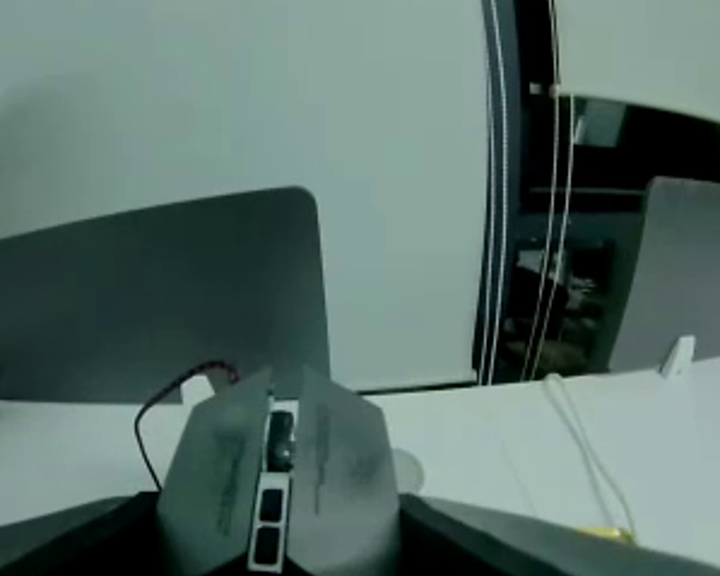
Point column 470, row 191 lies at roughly 20.8 inches from the camera.
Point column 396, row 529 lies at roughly 3.5 inches from the camera.
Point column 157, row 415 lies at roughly 14.7 inches from the camera.
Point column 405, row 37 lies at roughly 17.5 inches from the camera.
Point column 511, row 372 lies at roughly 26.6 inches from the camera.
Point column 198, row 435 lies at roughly 3.9 inches from the camera.
